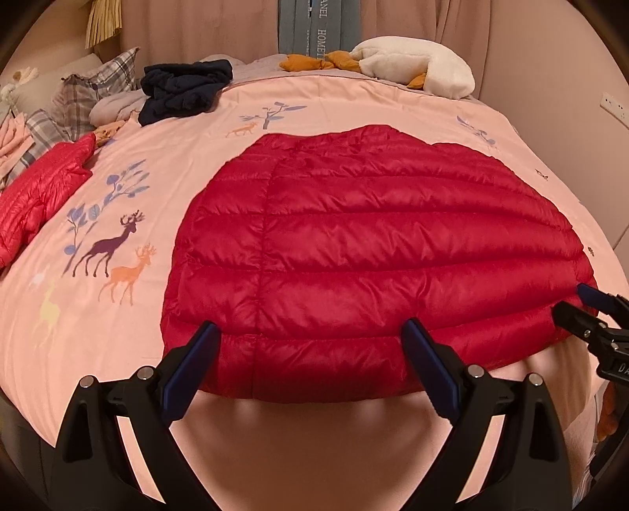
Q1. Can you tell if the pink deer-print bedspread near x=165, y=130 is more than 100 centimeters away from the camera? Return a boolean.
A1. False

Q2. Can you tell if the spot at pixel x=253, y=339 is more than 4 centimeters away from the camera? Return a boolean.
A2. True

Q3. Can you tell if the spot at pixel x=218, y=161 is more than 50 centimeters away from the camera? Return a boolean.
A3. False

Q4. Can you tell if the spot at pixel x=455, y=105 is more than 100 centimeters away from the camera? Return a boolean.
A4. False

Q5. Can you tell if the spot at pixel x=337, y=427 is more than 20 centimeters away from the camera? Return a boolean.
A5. False

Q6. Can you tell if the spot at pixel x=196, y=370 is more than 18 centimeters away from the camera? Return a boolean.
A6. False

